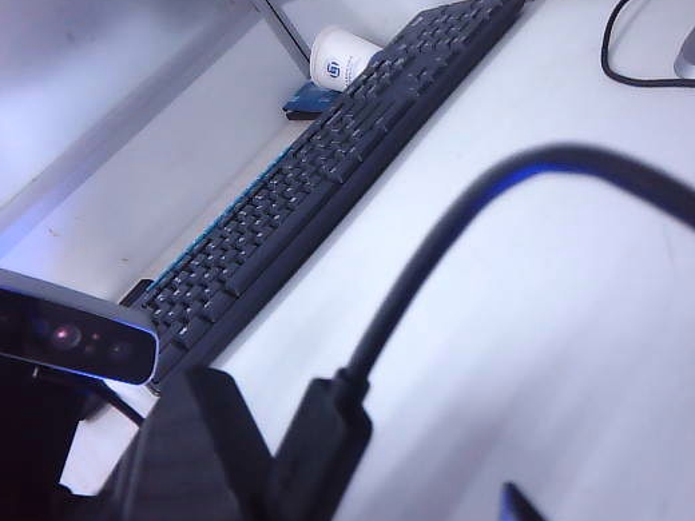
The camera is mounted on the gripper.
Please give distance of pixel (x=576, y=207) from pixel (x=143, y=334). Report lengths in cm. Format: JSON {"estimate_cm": 22.5}
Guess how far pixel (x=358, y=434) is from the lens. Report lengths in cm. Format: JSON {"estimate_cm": 10.9}
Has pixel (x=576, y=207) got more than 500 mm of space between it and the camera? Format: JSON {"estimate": false}
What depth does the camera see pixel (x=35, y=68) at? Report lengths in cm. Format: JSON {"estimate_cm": 70.2}
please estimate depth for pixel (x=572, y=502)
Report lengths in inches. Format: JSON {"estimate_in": 8.5}
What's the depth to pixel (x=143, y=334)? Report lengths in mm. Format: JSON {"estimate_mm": 240}
